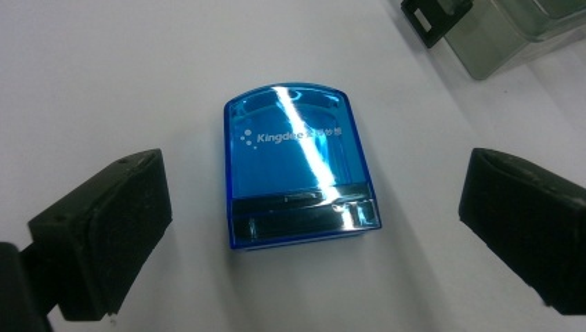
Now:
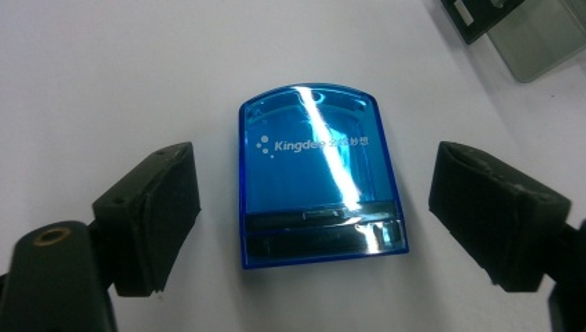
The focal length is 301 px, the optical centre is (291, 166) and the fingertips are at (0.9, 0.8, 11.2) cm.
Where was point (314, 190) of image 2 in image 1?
[294, 176]
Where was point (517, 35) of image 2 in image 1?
[471, 38]
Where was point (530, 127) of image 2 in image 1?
[487, 119]
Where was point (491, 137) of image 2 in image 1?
[454, 129]
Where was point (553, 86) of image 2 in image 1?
[505, 83]
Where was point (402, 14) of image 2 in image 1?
[370, 23]
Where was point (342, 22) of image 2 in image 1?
[316, 31]
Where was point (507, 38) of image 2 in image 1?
[463, 41]
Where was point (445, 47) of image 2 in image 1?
[409, 51]
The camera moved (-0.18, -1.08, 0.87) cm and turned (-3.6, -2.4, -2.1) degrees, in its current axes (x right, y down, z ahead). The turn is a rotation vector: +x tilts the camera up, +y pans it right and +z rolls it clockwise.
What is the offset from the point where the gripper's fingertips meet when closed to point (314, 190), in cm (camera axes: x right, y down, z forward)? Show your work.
Same point in image 1: (294, 176)
Lens distortion: small
Without the rotation = (294, 176) rotated by (3.6, 2.4, 2.1) degrees = (307, 157)
Shift in y = 157 - 190 = -33 px
Pixels from centre = 157 - 166 = -9 px
Depth = (focal length * move down - pixels from centre * move ahead) / shift = (301 * (-1.08) - (-9) * 0.87) / (-33) = (-325.08 - (-7.83)) / (-33) = -317.25 / (-33) = 9.6 cm
Right of the camera = (x - centre x) * depth / focal length = (314 - 291) * 9.6 / 301 = 0.7 cm
Down from the camera = (y - centre y) * depth / focal length = (190 - 166) * 9.6 / 301 = 0.8 cm
From the fingertips = (right, down, depth) - fingertips = (0.7, 0.8, 9.6) - (0.9, 0.8, 11.2) = (-0.2, 0.0, -1.6) cm
Between the fingers? yes
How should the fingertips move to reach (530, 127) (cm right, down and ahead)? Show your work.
Same point in image 1: (487, 119)
Lens distortion: small
Without the rotation = (487, 119) rotated by (3.6, 2.4, 2.1) degrees = (510, 106)
Shift in y = 106 - 127 = -21 px
Pixels from centre = 106 - 166 = -60 px
Depth = (focal length * move down - pixels from centre * move ahead) / shift = (301 * (-1.08) - (-60) * 0.87) / (-21) = (-325.08 - (-52.2)) / (-21) = -272.88 / (-21) = 13.0 cm
Right of the camera = (x - centre x) * depth / focal length = (530 - 291) * 13.0 / 301 = 10.3 cm
Down from the camera = (y - centre y) * depth / focal length = (127 - 166) * 13.0 / 301 = -1.7 cm
From the fingertips = (right, down, depth) - fingertips = (10.3, -1.7, 13.0) - (0.9, 0.8, 11.2) = (9.4, -2.5, 1.8) cm
Between the fingers? no
